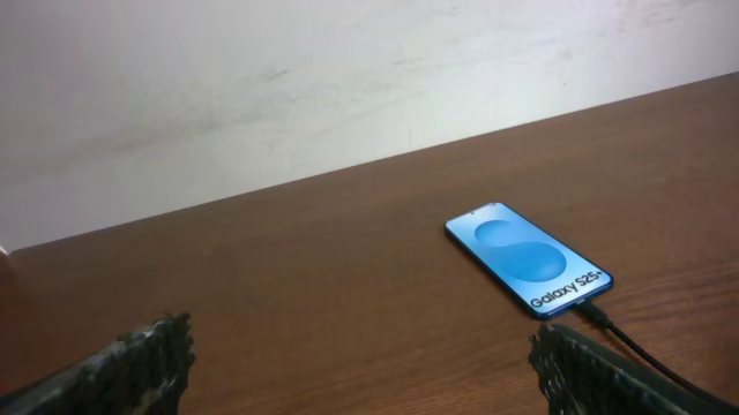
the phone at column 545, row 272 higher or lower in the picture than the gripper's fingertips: higher
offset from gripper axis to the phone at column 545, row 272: 15.3 centimetres to the right; 12.1 centimetres down
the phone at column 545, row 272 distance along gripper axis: 19.6 centimetres
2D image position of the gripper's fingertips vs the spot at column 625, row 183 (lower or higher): lower
